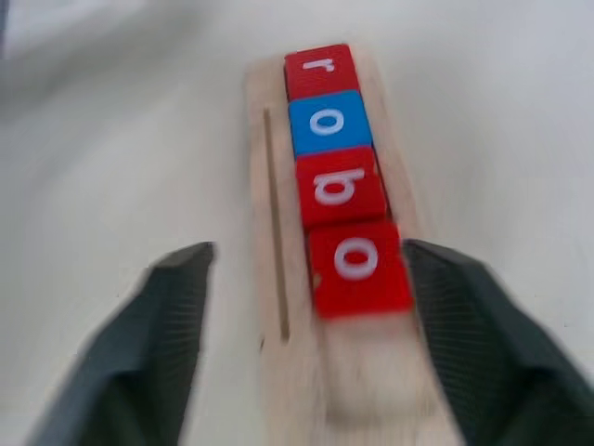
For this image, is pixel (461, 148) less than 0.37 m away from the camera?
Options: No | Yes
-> Yes
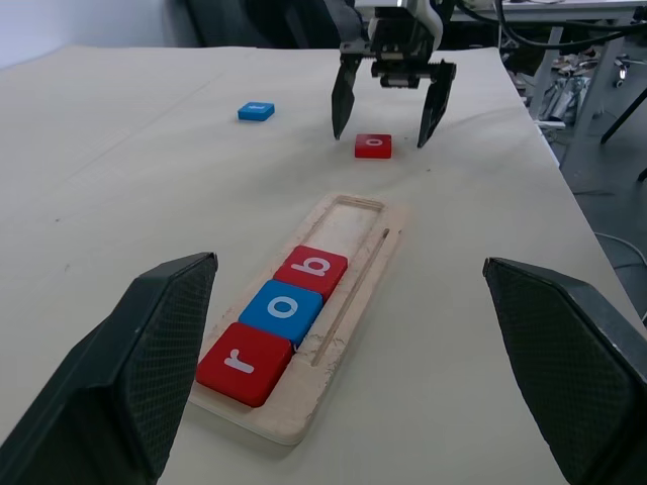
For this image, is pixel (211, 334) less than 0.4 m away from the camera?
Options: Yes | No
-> Yes
